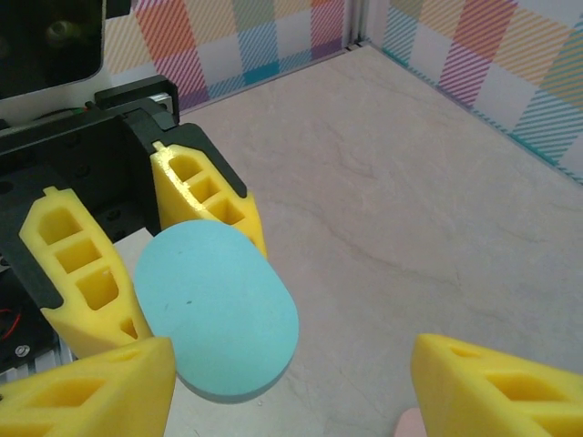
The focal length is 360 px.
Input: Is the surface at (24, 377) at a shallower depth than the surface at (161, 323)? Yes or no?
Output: no
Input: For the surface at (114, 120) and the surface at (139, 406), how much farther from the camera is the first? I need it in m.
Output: 0.065
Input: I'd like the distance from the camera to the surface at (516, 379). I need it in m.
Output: 0.070
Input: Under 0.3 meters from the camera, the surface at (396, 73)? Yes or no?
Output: no
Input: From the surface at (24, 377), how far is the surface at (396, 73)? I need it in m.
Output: 0.777
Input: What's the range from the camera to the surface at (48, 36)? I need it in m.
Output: 0.095
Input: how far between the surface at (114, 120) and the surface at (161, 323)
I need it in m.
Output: 0.084
